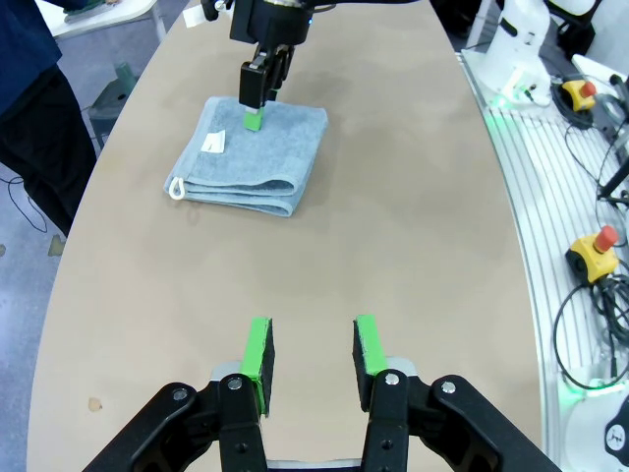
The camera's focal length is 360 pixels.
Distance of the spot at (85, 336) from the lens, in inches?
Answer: 13.7
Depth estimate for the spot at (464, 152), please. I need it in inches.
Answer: 18.6
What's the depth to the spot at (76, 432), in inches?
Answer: 11.6
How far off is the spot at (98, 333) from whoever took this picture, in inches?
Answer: 13.8
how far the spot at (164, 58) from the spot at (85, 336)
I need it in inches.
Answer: 20.6
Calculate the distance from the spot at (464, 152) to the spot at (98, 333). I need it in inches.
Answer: 21.0
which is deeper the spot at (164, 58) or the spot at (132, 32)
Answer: spot at (132, 32)
